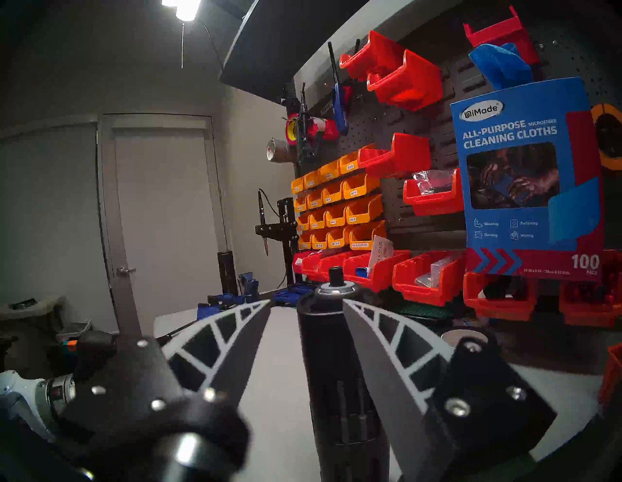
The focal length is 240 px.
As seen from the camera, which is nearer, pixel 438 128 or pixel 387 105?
pixel 438 128

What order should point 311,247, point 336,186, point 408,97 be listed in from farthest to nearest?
point 311,247, point 336,186, point 408,97

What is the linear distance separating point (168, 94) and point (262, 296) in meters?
2.39

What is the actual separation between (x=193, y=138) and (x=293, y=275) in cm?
210.4

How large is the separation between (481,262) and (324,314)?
0.28 m

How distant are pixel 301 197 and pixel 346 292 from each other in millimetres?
840

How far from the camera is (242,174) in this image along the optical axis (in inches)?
74.23

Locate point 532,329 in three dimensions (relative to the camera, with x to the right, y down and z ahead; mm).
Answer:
(444, 177, 380)

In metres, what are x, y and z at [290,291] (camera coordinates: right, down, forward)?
(-0.058, 0.182, 0.822)

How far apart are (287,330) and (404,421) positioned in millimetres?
561

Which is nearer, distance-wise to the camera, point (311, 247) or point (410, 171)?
point (410, 171)

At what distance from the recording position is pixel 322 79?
0.99 meters

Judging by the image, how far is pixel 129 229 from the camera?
195.4 centimetres

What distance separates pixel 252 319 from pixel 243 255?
6.965 ft

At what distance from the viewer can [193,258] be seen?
2.25 metres

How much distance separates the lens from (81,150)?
172.8 centimetres

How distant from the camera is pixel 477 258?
1.000 feet

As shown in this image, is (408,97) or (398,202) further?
(398,202)

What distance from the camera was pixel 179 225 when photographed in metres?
2.20

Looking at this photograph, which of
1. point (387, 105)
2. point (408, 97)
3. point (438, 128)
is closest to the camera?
point (408, 97)

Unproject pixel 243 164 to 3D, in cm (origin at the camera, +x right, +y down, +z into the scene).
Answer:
(-50.5, -59.0, 183.6)

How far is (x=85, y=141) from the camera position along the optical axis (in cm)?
174.6

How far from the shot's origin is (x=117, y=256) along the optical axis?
1883mm
